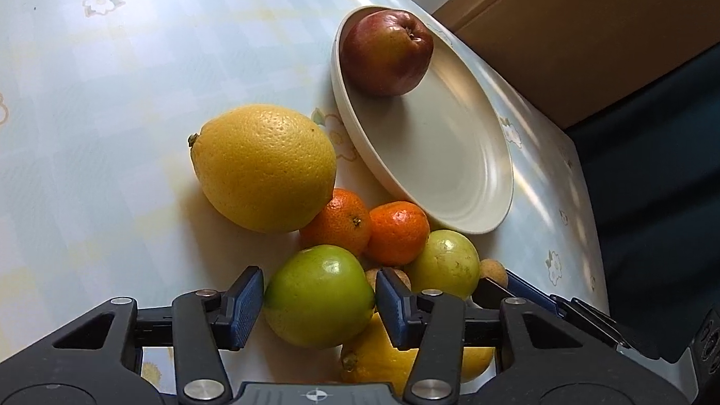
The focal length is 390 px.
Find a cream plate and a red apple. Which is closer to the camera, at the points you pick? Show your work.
Cream plate: at (434, 145), depth ≈ 29.3 cm
Red apple: at (386, 52), depth ≈ 23.0 cm
Comparison: 23.0 < 29.3
Closer: red apple
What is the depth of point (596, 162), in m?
0.59
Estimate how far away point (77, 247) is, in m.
0.14
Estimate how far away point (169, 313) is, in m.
0.10
